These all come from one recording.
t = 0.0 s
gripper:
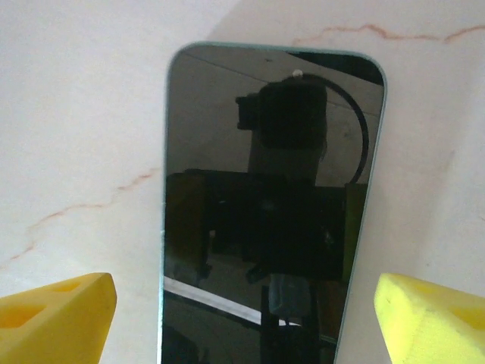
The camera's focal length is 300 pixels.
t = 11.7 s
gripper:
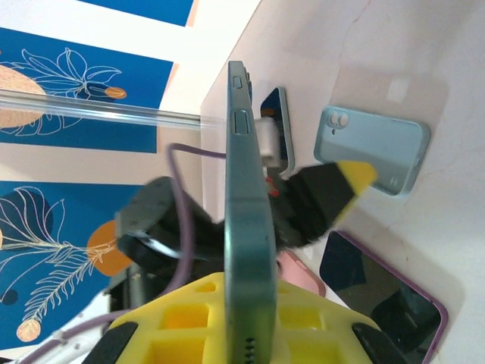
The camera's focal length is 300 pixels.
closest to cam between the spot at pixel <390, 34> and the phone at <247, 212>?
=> phone at <247, 212>
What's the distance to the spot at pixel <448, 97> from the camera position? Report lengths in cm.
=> 25.1
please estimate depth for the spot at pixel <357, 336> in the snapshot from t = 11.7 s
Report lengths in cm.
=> 5.9
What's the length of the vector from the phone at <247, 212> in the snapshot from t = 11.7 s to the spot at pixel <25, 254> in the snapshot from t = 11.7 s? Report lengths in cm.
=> 91.8
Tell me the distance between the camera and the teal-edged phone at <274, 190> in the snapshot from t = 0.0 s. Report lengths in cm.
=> 11.1
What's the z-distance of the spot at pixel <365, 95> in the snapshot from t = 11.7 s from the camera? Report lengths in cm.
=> 33.6
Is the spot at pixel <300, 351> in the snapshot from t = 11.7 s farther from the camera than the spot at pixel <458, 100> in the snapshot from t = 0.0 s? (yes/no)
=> No
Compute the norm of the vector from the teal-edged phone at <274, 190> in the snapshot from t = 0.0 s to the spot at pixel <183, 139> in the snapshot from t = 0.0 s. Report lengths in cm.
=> 3.9
